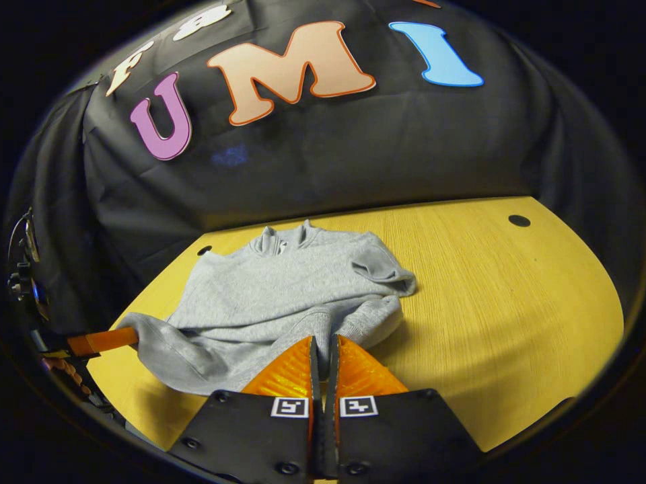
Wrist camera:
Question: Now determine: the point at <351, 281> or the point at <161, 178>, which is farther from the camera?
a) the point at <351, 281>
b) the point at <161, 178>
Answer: b

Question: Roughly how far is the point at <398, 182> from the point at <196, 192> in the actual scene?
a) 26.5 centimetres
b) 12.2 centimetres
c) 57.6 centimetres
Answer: c

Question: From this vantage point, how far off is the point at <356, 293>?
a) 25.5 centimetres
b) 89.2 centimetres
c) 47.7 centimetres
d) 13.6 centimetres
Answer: a

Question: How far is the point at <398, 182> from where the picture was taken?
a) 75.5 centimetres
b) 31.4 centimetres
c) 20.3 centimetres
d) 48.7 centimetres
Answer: d

